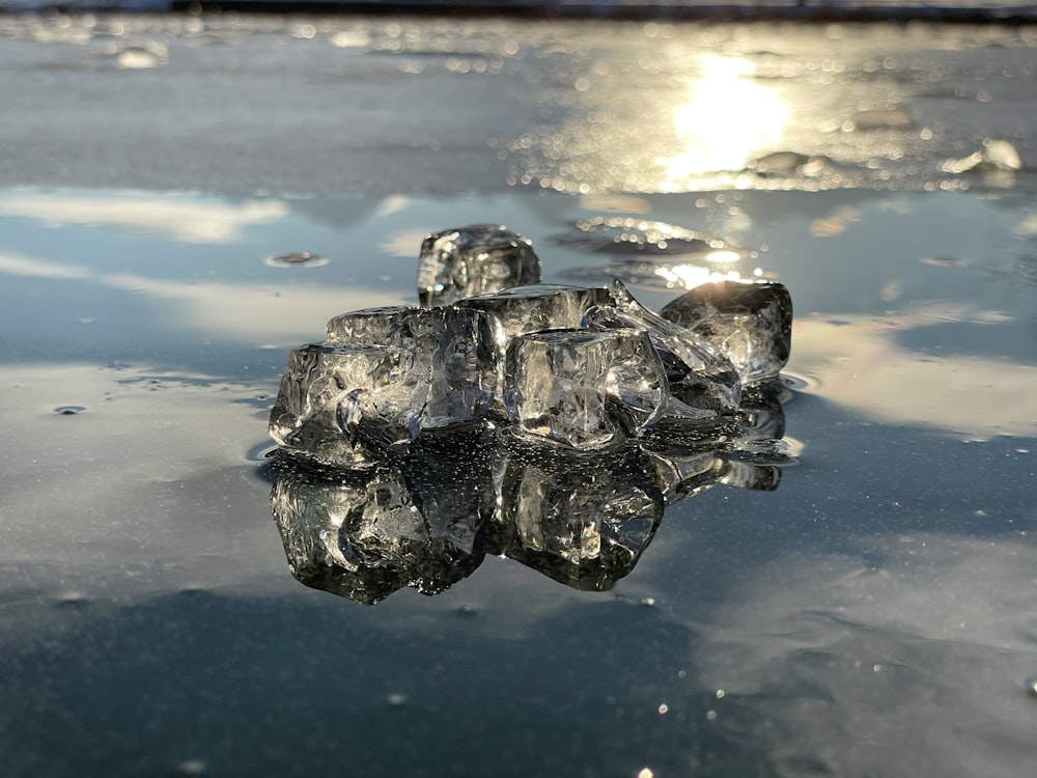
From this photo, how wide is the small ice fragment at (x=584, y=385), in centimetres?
3.2 cm
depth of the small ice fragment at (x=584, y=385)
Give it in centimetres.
39.6 cm
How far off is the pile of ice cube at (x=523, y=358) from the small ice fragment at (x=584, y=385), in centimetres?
1.6 cm
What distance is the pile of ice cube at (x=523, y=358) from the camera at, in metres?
0.404 m
